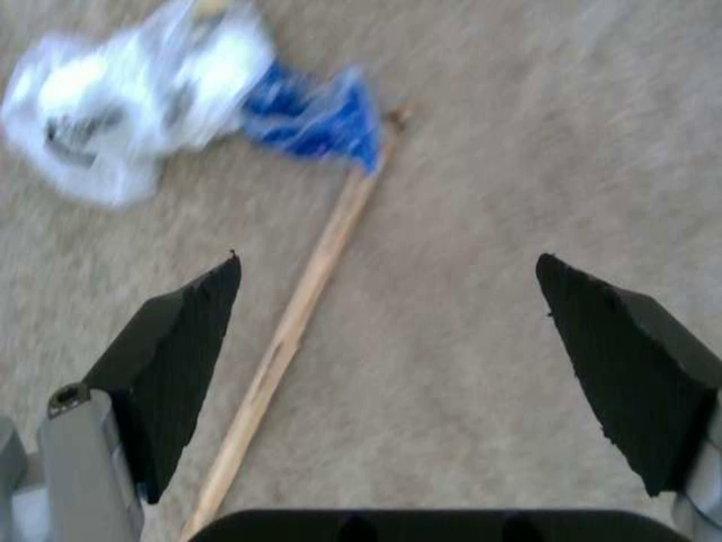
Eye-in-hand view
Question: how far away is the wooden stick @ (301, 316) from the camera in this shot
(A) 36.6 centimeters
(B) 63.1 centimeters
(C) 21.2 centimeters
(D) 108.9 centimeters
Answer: C

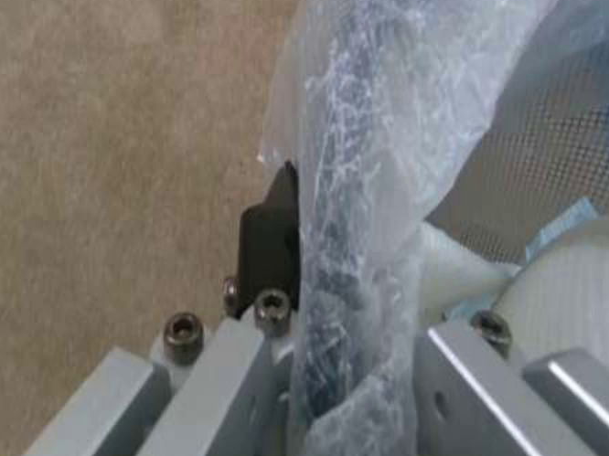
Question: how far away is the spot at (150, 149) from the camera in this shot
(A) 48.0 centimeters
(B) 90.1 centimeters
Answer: A

